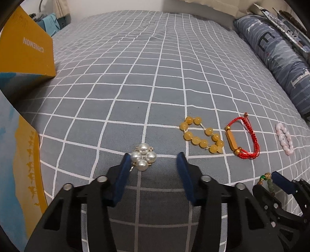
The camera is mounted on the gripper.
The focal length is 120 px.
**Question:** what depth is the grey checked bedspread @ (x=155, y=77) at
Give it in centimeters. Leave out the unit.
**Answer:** 20.1

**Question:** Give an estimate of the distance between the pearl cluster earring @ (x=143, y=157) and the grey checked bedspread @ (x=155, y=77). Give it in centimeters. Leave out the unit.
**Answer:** 14.6

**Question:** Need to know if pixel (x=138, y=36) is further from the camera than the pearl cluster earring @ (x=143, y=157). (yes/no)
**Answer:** Yes.

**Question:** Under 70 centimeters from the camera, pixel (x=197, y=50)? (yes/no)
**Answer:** Yes.

